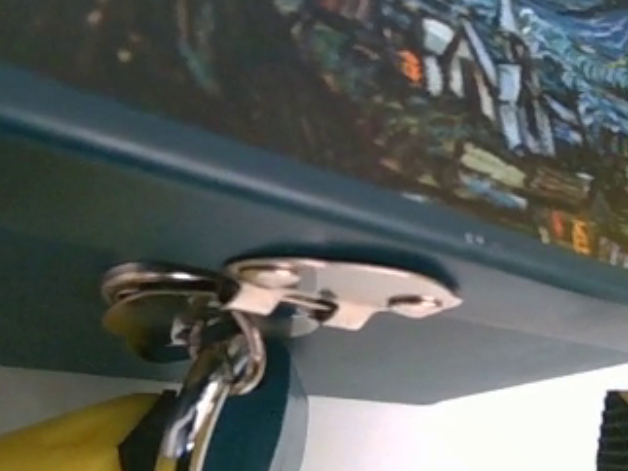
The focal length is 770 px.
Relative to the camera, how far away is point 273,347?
97mm

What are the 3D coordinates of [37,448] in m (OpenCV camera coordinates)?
(-0.027, 0.021, 0.081)

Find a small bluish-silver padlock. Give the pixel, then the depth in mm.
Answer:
[230, 456], 93 mm

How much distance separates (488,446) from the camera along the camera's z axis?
16.8cm

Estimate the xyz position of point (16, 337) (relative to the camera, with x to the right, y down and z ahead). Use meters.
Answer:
(-0.035, 0.012, 0.096)

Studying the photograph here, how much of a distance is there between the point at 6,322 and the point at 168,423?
0.073ft

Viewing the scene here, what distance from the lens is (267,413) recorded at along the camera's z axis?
94 millimetres

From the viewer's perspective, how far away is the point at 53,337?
96 millimetres

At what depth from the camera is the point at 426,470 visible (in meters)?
0.15

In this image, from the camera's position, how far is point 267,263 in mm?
65

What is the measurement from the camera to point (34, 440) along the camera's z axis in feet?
0.27

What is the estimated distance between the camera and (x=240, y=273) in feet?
0.22

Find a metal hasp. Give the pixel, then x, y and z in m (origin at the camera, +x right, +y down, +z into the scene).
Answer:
(319,290), at (0.001, 0.005, 0.070)
